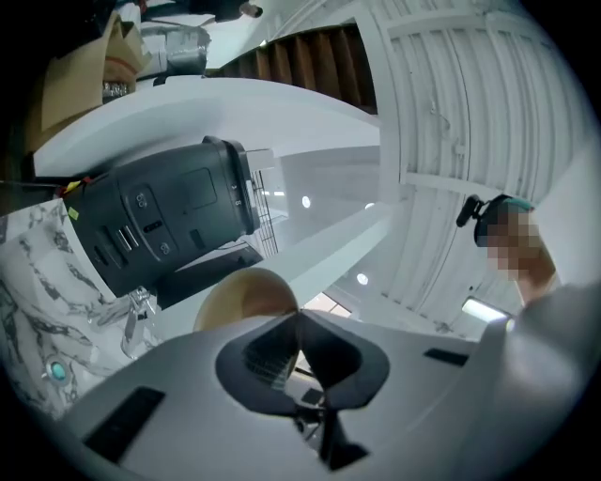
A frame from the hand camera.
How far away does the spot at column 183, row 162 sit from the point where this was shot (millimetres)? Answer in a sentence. The camera is separated from the spot at column 183, row 162 by 429 millimetres.
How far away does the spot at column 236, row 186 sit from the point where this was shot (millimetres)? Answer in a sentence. The camera is separated from the spot at column 236, row 186 by 610 millimetres.
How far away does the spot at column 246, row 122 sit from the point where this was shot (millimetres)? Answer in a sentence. The camera is separated from the spot at column 246, row 122 by 665 millimetres.
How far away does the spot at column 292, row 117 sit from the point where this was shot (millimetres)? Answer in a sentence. The camera is separated from the spot at column 292, row 117 by 732 millimetres.
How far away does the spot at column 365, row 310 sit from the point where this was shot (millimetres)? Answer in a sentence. The camera is separated from the spot at column 365, row 310 by 2321 millimetres.
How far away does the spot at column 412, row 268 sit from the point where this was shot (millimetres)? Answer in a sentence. The camera is separated from the spot at column 412, row 268 by 1541 millimetres.
